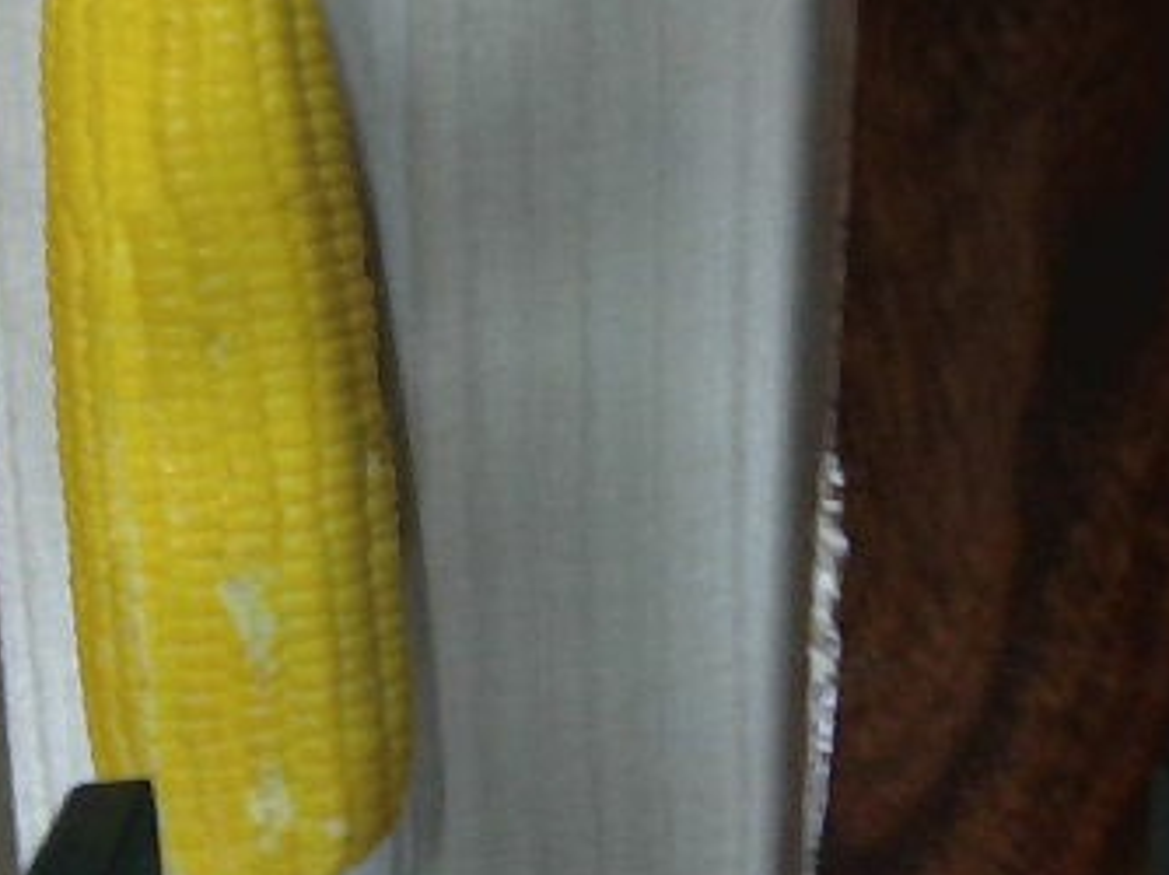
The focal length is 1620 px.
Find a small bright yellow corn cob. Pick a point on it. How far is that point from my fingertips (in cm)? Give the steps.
Where the fingertips would meet: pixel (643, 809), depth ≈ 16.0 cm
Small bright yellow corn cob: pixel (222, 428), depth ≈ 23.2 cm
Ahead = object depth - fingertip depth = 23.2 - 16.0 = 7.2 cm
Right of the fingertips ≈ -5.5 cm
Down from the fingertips ≈ -2.9 cm
Straight-line distance = sqrt(ahead^2 + right^2 + down^2) = sqrt(7.2^2 + (-5.5)^2 + (-2.9)^2) = 9.5 cm
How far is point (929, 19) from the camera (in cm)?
18.9
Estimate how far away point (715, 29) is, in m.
0.27
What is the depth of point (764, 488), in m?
0.28
